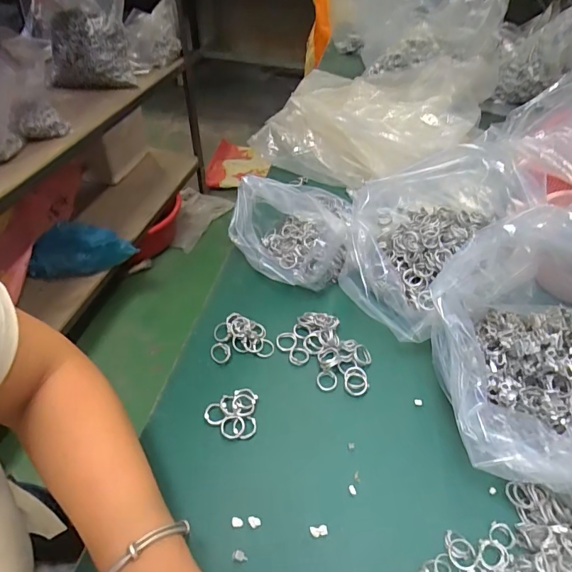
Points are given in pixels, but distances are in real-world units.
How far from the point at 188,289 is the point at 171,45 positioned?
728mm

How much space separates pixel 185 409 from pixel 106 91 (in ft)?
3.355

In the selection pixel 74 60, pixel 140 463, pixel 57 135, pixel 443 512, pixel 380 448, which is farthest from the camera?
pixel 74 60

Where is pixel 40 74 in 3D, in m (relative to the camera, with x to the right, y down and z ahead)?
(-0.546, -0.469, 0.944)

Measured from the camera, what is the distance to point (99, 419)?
30.6 centimetres

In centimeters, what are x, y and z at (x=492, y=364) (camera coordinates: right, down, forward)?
(19.3, 7.3, 39.7)

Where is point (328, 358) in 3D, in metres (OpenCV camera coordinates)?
(0.043, 0.073, 0.428)

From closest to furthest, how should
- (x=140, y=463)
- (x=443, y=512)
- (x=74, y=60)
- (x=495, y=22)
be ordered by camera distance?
(x=140, y=463) < (x=443, y=512) < (x=495, y=22) < (x=74, y=60)

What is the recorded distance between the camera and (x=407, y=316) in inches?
17.47

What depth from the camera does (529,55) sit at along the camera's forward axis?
846 millimetres

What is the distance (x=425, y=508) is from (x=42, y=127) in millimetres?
1066

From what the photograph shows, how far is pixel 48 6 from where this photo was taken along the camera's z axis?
4.038 feet

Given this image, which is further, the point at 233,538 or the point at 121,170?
the point at 121,170

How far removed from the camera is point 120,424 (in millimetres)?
311

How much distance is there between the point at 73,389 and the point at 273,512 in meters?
0.177

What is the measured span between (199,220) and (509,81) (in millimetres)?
1157

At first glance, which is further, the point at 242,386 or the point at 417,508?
the point at 242,386

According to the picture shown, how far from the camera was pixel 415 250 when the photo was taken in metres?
0.483

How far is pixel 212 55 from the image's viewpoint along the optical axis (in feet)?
7.409

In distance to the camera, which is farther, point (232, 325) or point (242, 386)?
point (232, 325)

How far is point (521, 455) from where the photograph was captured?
0.310m

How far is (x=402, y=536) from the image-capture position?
0.322 m

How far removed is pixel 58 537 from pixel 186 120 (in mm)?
2100
